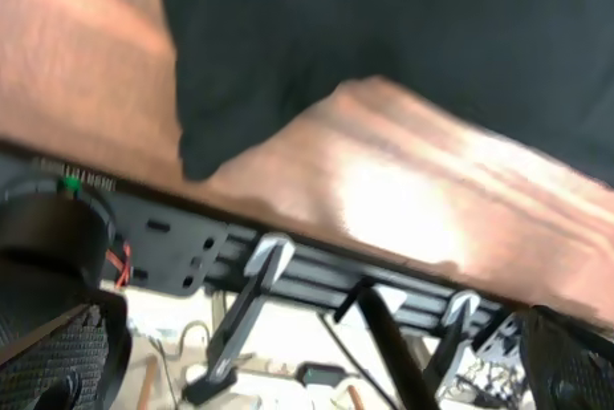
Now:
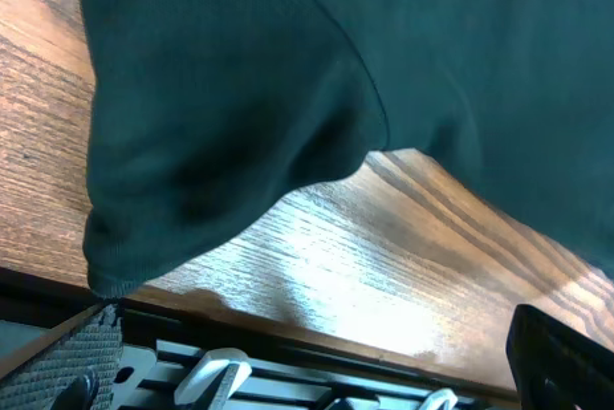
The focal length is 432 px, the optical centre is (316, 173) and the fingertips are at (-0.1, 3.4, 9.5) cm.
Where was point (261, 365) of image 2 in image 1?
[305, 252]
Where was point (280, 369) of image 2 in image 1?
[320, 257]
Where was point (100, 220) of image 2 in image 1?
[186, 136]
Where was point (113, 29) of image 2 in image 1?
[182, 22]
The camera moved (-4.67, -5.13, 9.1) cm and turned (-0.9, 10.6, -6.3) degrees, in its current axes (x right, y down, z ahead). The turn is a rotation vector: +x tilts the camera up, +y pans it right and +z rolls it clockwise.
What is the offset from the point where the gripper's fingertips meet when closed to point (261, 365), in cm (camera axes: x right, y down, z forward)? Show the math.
Same point in image 1: (305, 252)
Lens distortion: small
With the camera's turn undone = (305, 252) rotated by (0.9, -10.6, 6.3) degrees = (215, 241)
Parallax in y = 241 - 365 = -124 px
Pixels from centre = 241 - 173 = 68 px
Depth = (focal length * move down - pixels from centre * move ahead) / parallax = (432 * (-5.13) - 68 * 9.1) / (-124) = (-2216.16 - 618.8) / (-124) = -2834.96 / (-124) = 22.9 cm
Right of the camera = (x - centre x) * depth / focal length = (261 - 316) * 22.9 / 432 = -2.9 cm
Down from the camera = (y - centre y) * depth / focal length = (365 - 173) * 22.9 / 432 = 10.2 cm
Offset = (right, down, depth) - fingertips = (-2.9, 10.2, 22.9) - (-0.1, 3.4, 9.5) = (-2.8, 6.8, 13.4) cm
Is that point where the fingertips would close? no
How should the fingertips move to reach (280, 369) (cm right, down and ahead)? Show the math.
Same point in image 1: (320, 257)
Lens distortion: small
With the camera's turn undone = (320, 257) rotated by (0.9, -10.6, 6.3) degrees = (230, 247)
Parallax in y = 247 - 369 = -122 px
Pixels from centre = 247 - 173 = 74 px
Depth = (focal length * move down - pixels from centre * move ahead) / parallax = (432 * (-5.13) - 74 * 9.1) / (-122) = (-2216.16 - 673.4) / (-122) = -2889.56 / (-122) = 23.7 cm
Right of the camera = (x - centre x) * depth / focal length = (280 - 316) * 23.7 / 432 = -2.0 cm
Down from the camera = (y - centre y) * depth / focal length = (369 - 173) * 23.7 / 432 = 10.8 cm
Offset = (right, down, depth) - fingertips = (-2.0, 10.8, 23.7) - (-0.1, 3.4, 9.5) = (-1.9, 7.4, 14.2) cm
Is that point where the fingertips would close? no
